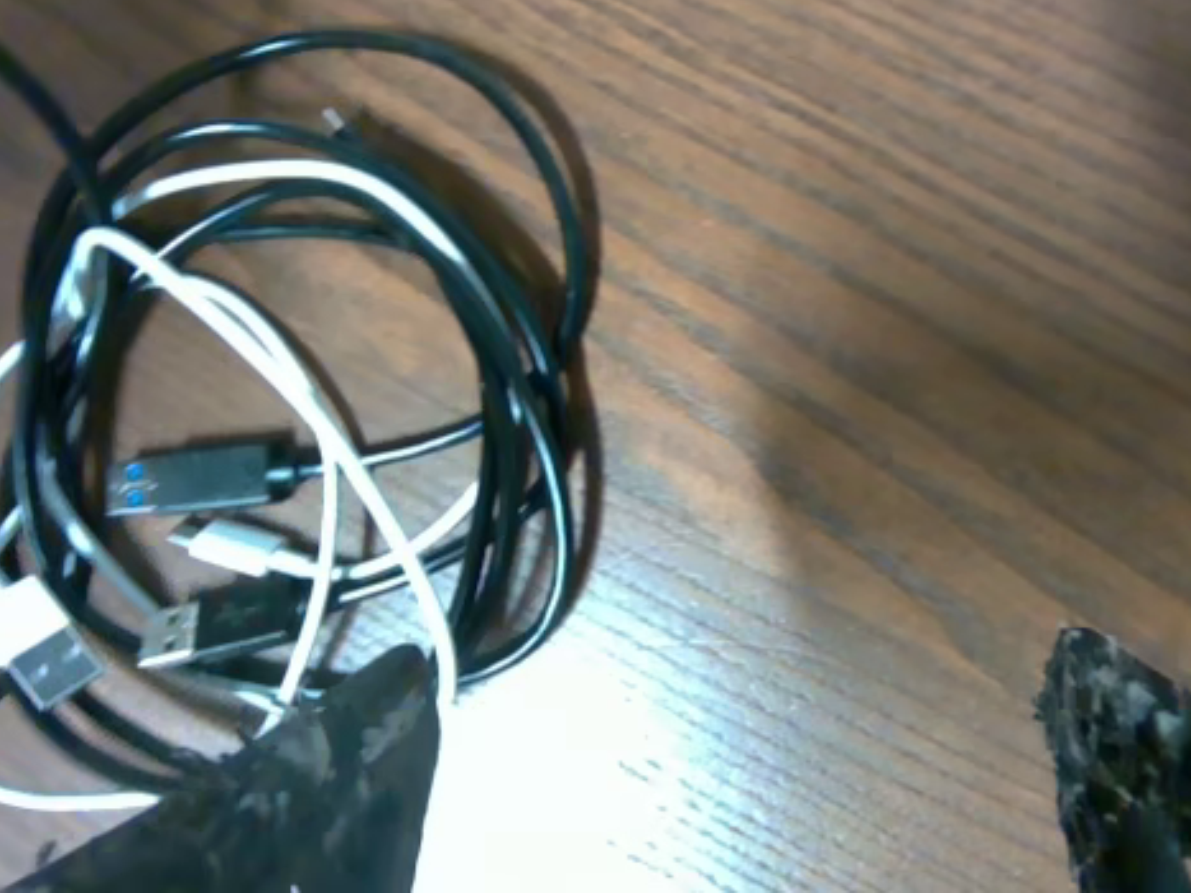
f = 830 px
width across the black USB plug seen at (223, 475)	1.4 cm
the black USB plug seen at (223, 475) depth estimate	18.0 cm
